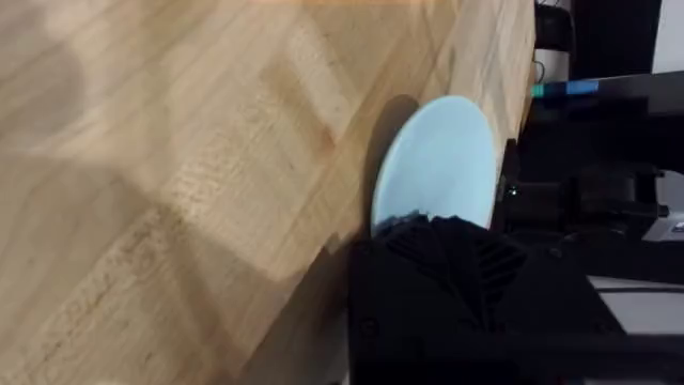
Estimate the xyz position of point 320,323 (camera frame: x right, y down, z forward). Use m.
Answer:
(-0.007, 0.051, 0.155)

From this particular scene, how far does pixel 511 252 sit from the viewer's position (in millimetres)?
165

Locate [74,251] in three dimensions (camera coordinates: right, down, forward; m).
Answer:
(-0.053, 0.011, 0.078)

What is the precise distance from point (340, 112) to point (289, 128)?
0.118 ft

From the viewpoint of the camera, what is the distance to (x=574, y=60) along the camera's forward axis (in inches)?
83.14

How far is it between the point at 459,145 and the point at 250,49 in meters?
0.13

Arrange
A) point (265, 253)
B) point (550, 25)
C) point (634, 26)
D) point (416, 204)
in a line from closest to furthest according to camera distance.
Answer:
point (265, 253)
point (416, 204)
point (550, 25)
point (634, 26)

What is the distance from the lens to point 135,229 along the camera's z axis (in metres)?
0.09

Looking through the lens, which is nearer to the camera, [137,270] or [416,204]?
[137,270]

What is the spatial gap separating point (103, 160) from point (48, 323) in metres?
0.03

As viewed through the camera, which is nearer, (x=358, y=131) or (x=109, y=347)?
(x=109, y=347)

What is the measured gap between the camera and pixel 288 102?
133mm

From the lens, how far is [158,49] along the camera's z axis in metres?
0.09

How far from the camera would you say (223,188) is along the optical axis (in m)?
0.11

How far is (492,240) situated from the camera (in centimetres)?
17.1

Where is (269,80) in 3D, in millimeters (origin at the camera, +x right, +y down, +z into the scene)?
(-22, -37, 125)

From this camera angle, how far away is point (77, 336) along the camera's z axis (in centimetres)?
7.9

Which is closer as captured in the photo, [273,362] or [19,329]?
[19,329]

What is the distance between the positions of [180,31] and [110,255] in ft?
0.18

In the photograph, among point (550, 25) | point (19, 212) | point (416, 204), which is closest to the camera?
point (19, 212)

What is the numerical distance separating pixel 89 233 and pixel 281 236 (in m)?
0.06

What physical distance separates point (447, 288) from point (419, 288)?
0.01 m

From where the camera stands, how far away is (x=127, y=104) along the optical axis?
0.283 ft
